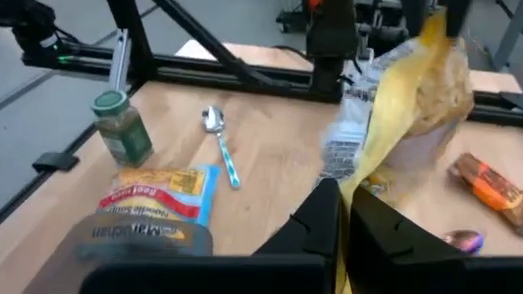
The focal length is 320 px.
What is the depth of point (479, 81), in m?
0.650
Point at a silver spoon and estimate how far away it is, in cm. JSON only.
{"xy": [212, 114], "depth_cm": 53.1}
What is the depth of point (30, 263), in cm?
35.7
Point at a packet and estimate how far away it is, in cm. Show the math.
Pixel: (169, 194)
Edges: (114, 181), (212, 196)
Span in the image = sqrt((212 - 114)**2 + (196 - 181)**2) = 99 px
Physical span ~ 12.1 cm
Depth = focal length * physical span / span in the image = 320 * 12.1 / 99 = 39.1 cm
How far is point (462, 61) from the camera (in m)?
0.107
